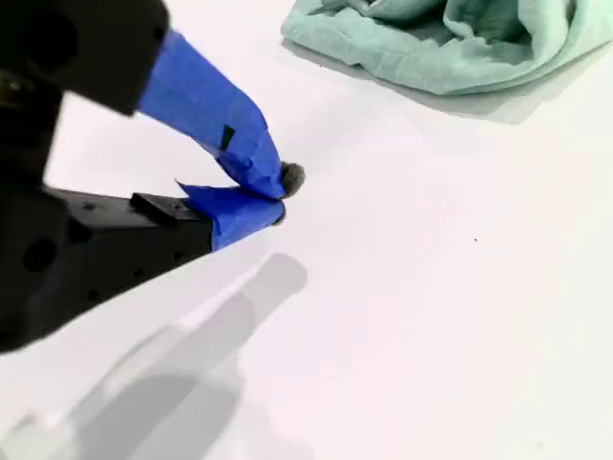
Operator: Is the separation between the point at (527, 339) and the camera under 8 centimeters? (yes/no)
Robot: No.
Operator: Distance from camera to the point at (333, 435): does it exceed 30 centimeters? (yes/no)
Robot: No.
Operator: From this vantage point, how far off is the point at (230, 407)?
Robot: Maybe 13.7 centimeters.
